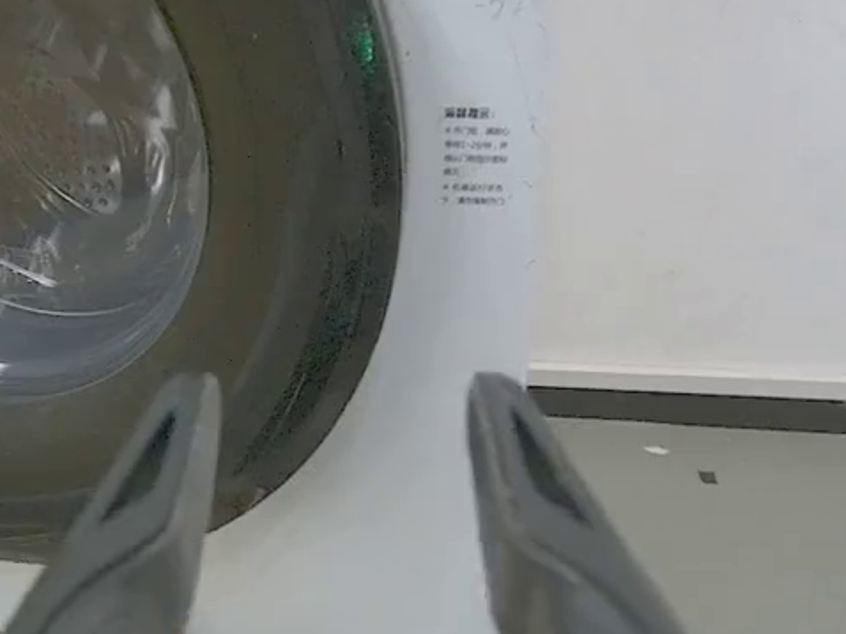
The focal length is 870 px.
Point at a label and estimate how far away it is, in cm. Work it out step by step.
Position in the image: (476, 139)
Edge pixels: (476, 105), (476, 208)
Span in pixels = 208 - 105 = 103 px
Actual span ≈ 4.7 cm
Depth = focal length · actual span / span in pixels = 870 · 4.7 / 103 = 39.7 cm
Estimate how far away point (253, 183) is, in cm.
40.5
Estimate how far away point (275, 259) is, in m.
0.415
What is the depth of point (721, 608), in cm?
79.1
